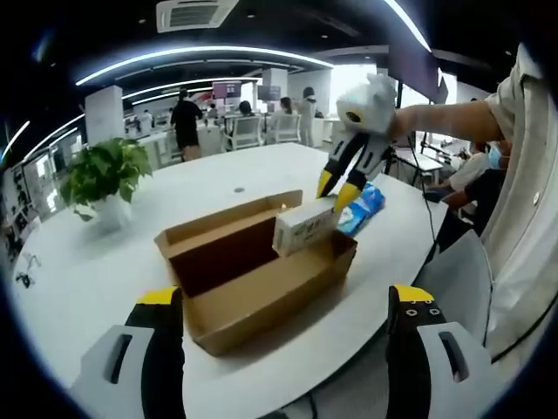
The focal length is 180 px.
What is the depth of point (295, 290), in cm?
22.4
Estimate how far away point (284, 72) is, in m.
5.294
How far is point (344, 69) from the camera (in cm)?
424.7
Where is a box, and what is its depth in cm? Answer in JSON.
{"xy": [305, 224], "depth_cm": 23.4}
